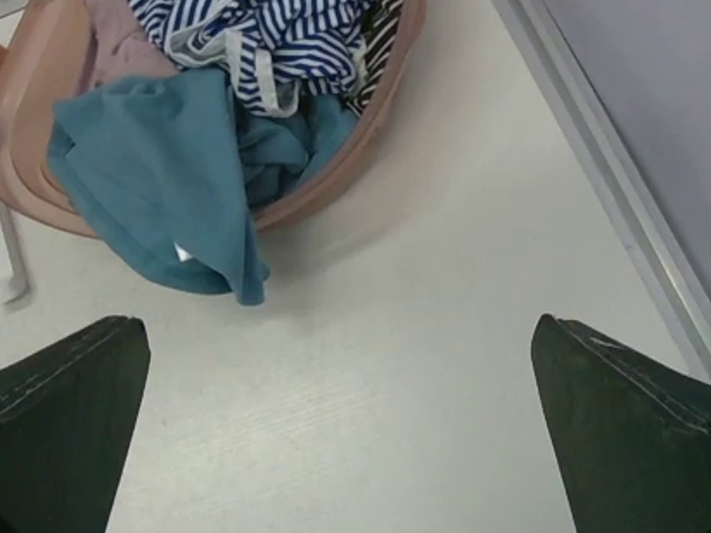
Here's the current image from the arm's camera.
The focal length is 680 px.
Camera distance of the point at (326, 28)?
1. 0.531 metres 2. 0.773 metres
1
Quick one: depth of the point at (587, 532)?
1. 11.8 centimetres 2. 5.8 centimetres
1
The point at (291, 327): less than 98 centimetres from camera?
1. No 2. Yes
2
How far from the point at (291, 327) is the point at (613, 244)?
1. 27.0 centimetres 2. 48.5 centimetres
1
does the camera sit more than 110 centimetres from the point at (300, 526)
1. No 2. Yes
1
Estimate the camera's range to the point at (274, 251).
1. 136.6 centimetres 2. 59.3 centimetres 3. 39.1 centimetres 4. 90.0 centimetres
2
